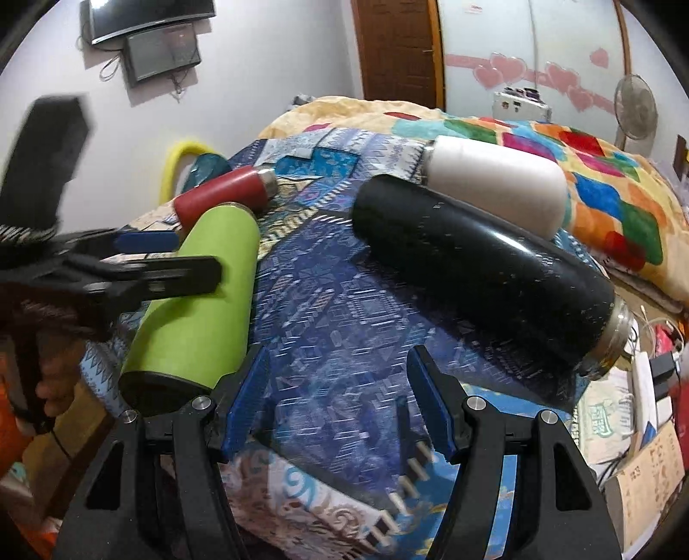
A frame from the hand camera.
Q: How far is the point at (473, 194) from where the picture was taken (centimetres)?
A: About 19.6cm.
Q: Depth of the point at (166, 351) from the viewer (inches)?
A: About 3.7in.
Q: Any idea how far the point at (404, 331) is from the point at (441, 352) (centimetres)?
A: About 2.8cm.
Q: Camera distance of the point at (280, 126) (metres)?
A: About 0.716m.
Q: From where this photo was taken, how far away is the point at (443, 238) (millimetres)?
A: About 145mm.
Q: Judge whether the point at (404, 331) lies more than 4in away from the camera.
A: Yes.
